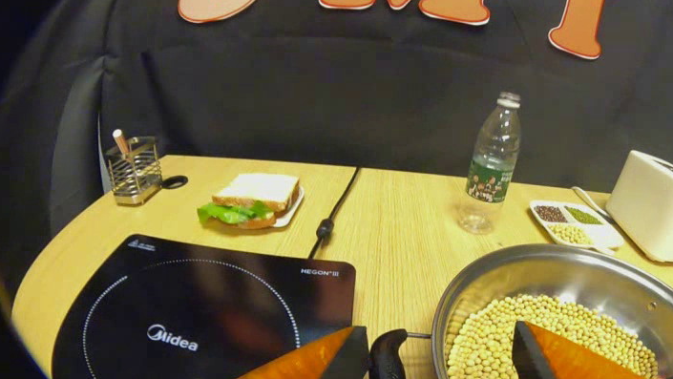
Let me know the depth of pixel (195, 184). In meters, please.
approximately 0.559 meters
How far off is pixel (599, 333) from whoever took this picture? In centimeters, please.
approximately 18.5 centimeters
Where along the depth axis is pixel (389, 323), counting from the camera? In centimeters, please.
approximately 26.5 centimeters
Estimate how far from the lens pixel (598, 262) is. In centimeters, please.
approximately 22.6 centimeters
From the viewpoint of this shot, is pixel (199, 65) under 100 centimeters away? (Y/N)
Y
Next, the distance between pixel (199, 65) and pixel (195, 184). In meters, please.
approximately 0.352 meters
